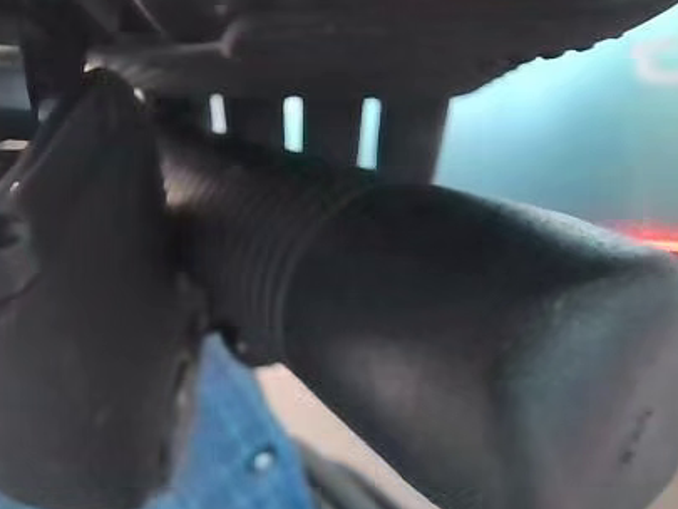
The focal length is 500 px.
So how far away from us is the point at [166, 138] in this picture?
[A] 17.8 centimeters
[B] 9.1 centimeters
B

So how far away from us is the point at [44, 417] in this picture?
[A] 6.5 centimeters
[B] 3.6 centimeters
A

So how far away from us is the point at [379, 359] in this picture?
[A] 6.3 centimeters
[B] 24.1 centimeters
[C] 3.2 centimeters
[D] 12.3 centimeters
A

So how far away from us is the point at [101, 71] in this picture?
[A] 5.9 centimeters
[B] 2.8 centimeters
A

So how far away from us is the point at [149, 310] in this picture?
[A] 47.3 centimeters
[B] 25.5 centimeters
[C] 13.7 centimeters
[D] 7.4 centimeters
D

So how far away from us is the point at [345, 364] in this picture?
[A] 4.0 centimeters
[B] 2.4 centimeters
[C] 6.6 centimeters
C

